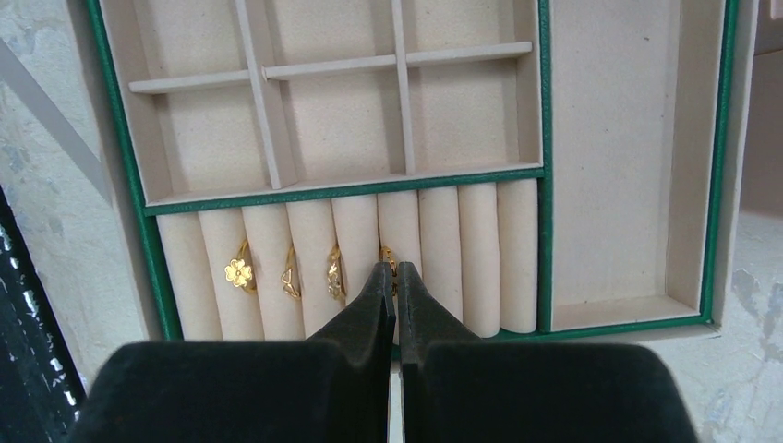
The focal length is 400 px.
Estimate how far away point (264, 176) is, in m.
0.156
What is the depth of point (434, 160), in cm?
15.8
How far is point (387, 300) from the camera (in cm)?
10.4
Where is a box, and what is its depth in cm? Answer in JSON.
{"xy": [528, 122], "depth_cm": 14.7}
